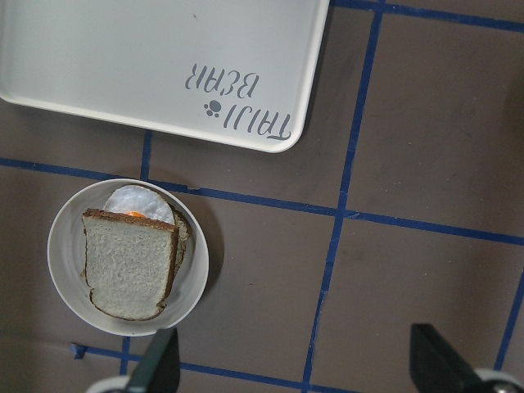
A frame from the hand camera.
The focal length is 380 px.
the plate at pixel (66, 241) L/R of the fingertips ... Left
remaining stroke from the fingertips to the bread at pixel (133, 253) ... 27.8 cm
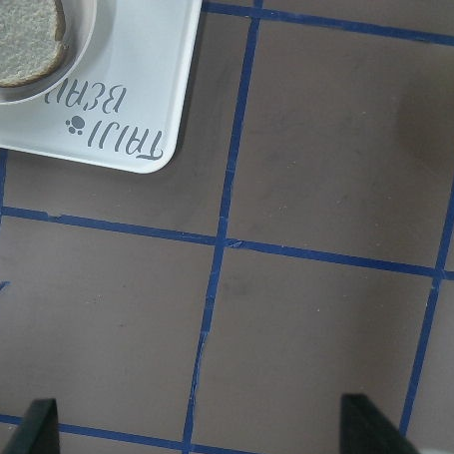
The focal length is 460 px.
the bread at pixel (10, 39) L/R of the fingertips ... Left
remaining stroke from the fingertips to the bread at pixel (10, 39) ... 32.7 cm
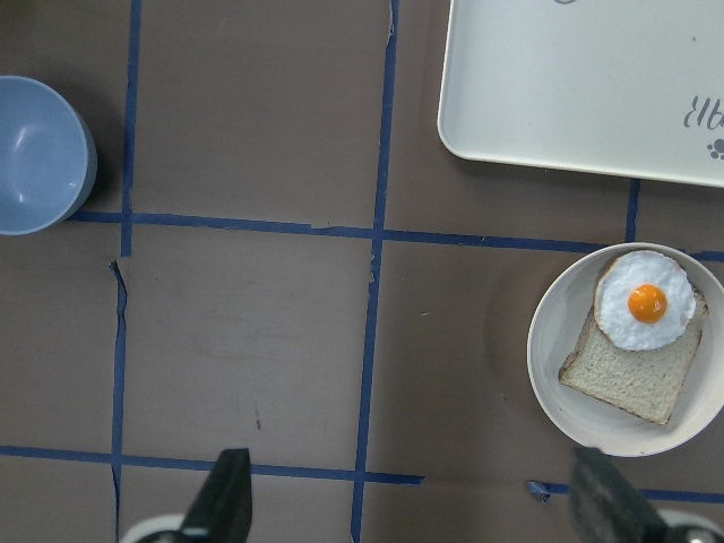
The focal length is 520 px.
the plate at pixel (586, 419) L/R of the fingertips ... Right
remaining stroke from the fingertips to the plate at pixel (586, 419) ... 33.1 cm
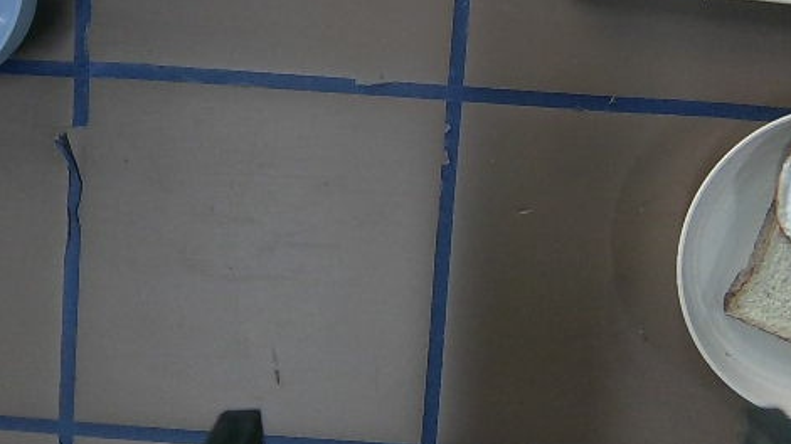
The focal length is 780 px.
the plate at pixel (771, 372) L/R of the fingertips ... Right
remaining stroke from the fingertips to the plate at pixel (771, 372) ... 33.0 cm
